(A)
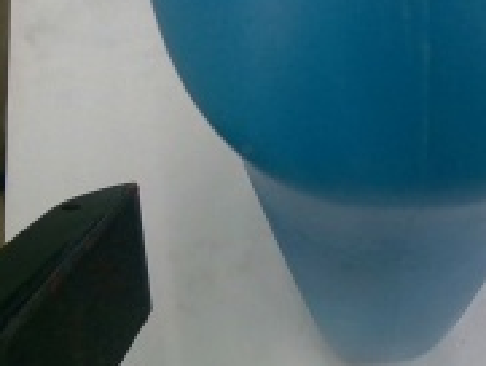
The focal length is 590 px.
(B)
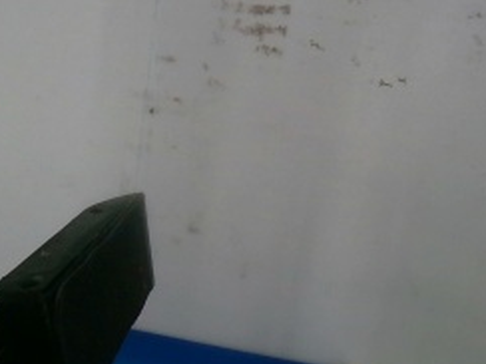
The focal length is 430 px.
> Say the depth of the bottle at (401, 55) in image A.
Maybe 4.4cm.
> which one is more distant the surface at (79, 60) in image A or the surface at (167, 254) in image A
The surface at (79, 60) in image A, by depth.
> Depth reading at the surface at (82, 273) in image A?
About 7.8cm.
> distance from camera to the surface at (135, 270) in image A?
Approximately 9.5cm.
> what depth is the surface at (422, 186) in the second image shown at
Roughly 24.5cm.
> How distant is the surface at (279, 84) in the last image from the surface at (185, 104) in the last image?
roughly 5.7cm
